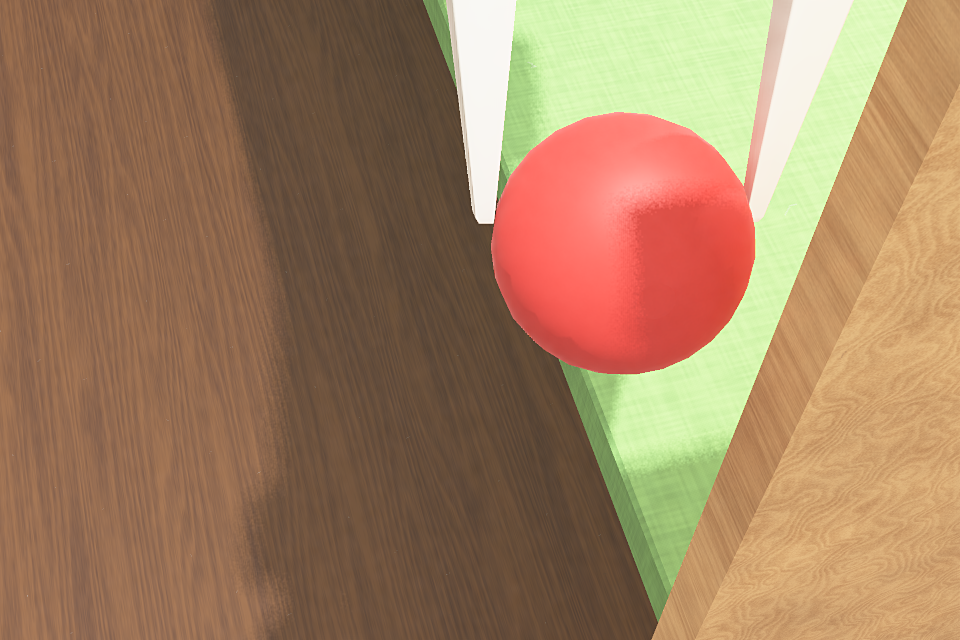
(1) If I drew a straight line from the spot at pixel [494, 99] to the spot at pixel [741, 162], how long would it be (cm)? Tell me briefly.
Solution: approx 30.6 cm
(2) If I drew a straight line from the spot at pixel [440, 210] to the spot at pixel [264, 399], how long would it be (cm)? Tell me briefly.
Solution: approx 36.0 cm
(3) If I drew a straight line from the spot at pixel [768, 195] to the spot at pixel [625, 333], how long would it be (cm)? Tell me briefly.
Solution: approx 6.2 cm
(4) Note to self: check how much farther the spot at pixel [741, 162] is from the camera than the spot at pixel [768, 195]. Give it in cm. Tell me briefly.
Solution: Something like 25.3 cm.
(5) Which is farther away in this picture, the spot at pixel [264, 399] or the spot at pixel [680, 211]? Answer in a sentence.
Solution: It's the spot at pixel [264, 399].
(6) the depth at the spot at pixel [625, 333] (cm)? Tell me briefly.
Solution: Roughly 32.8 cm from the viewpoint.
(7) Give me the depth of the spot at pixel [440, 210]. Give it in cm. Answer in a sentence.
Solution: The spot at pixel [440, 210] sits about 173.4 cm away.
